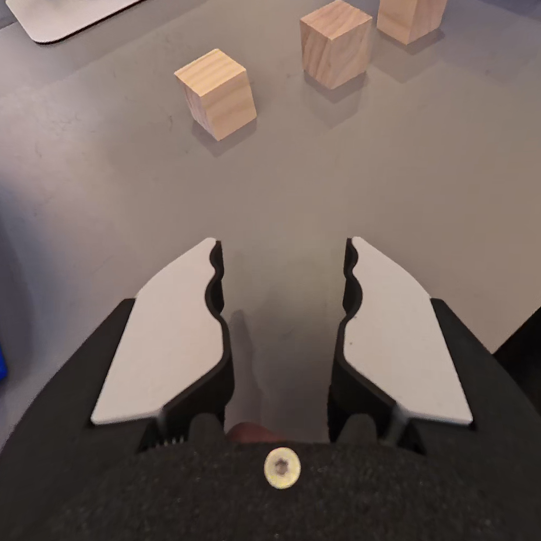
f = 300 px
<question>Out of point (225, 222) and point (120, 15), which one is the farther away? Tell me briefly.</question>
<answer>Of point (225, 222) and point (120, 15), the camera is farther from point (120, 15).</answer>
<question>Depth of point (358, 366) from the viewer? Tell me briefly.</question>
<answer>In camera coordinates, point (358, 366) has a depth of 7.0 cm.</answer>
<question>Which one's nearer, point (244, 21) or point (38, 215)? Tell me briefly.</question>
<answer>Measured from the camera, the closer of point (244, 21) and point (38, 215) is point (38, 215).</answer>
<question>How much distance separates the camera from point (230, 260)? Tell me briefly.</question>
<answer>The distance between the lens and point (230, 260) is 19.0 cm.</answer>
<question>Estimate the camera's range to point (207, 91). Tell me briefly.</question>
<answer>From the lens, point (207, 91) is about 20.1 cm away.</answer>
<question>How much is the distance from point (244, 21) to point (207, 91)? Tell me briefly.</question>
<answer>The distance of point (244, 21) from point (207, 91) is about 16.8 cm.</answer>
